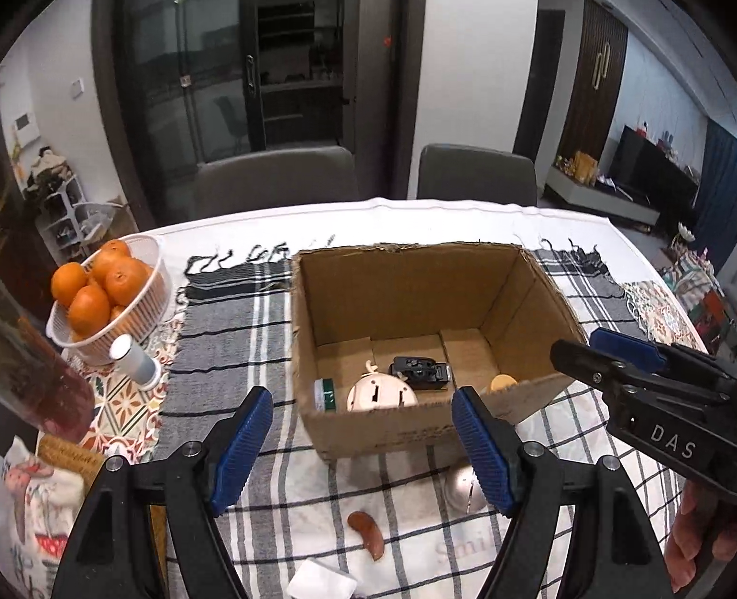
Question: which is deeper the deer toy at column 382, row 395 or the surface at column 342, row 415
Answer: the deer toy at column 382, row 395

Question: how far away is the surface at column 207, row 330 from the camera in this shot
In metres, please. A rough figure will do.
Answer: 0.37 metres

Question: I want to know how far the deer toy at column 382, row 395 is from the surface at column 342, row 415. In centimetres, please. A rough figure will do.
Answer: 11 centimetres

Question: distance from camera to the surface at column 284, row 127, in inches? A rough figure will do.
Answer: 108 inches

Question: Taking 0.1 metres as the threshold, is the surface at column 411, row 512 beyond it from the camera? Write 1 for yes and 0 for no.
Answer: 1

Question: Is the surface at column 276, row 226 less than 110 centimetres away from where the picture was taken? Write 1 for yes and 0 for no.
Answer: 1

